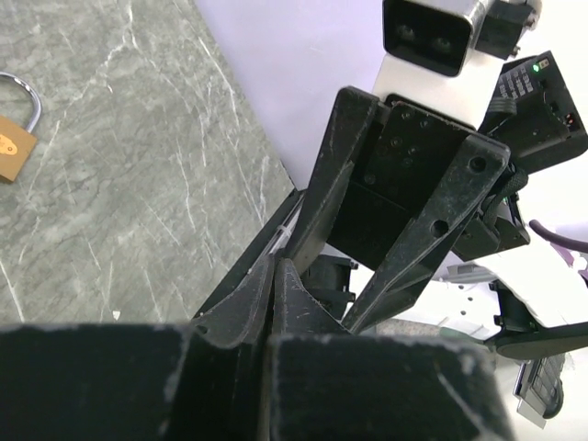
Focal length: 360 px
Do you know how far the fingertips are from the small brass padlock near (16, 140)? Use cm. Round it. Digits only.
31
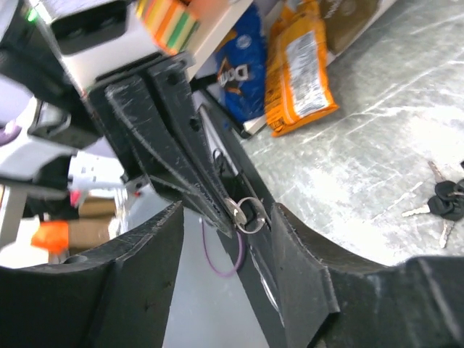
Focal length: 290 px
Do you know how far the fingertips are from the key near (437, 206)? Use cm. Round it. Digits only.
35
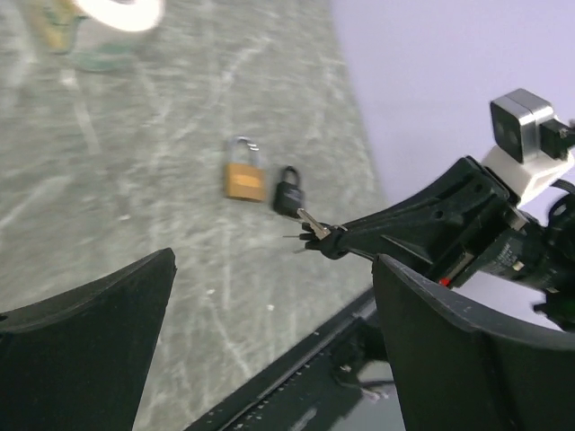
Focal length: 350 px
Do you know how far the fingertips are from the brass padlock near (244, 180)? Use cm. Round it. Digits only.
38
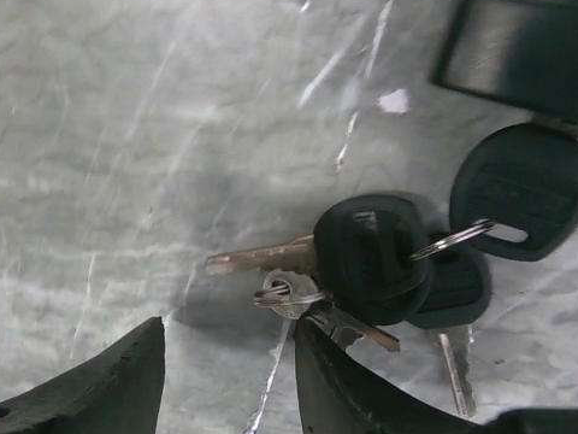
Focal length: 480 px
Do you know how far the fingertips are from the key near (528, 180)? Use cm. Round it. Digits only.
9
